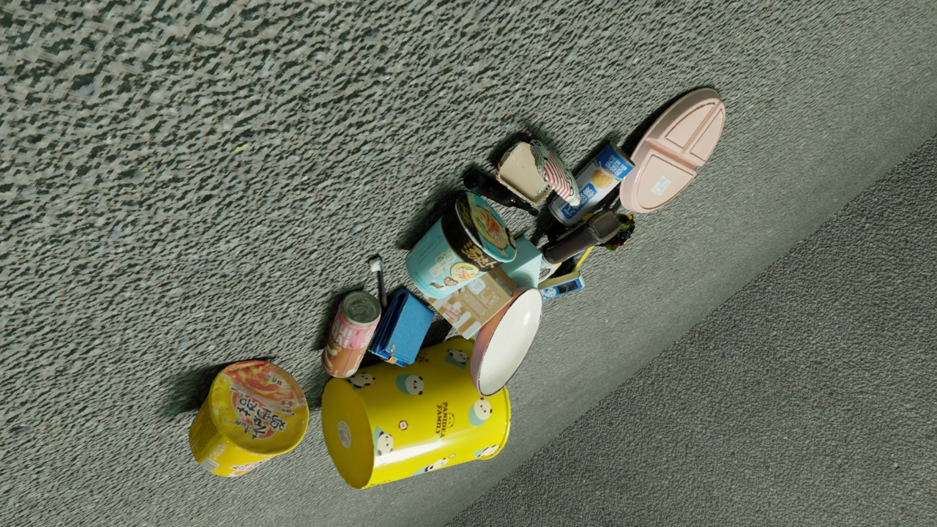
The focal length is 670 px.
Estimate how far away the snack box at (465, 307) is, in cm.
98.6
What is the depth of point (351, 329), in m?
0.922
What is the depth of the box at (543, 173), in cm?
88.9
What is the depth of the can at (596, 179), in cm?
101.1
